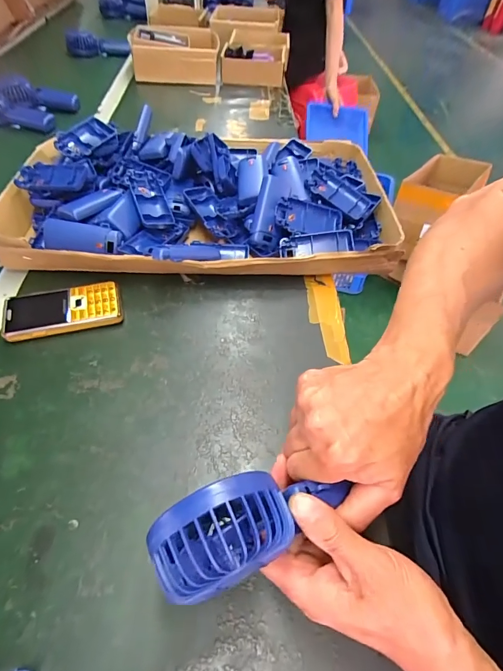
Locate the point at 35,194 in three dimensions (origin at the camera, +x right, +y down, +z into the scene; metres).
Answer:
(-0.296, -0.192, 0.503)

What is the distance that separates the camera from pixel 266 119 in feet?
2.733

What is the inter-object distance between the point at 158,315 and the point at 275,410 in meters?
0.181

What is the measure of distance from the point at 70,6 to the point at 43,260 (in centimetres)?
156.4

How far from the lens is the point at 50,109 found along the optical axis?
85.1cm

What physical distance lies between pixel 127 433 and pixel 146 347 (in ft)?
0.334

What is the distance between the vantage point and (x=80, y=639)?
24.9cm

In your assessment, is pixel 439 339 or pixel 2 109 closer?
pixel 439 339

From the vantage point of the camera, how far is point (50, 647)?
247 millimetres

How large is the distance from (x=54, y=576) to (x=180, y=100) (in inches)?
39.96

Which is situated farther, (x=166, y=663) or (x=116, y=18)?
(x=116, y=18)

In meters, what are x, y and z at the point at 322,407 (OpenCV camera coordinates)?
(0.048, 0.050, 0.253)

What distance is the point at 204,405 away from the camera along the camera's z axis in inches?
14.54

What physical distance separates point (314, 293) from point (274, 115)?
0.598 metres

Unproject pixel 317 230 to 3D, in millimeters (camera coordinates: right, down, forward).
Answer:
(90, -142, 512)

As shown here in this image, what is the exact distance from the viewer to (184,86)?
952 millimetres

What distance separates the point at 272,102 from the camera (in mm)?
908

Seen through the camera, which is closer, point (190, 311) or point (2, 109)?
point (190, 311)

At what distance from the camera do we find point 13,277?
1.543 feet

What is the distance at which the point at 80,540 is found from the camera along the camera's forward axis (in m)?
0.288

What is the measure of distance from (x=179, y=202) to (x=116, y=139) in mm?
171

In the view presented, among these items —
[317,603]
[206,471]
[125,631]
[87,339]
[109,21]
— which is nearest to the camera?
[317,603]

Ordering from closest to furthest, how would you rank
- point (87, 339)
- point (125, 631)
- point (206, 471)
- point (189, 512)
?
point (189, 512)
point (125, 631)
point (206, 471)
point (87, 339)
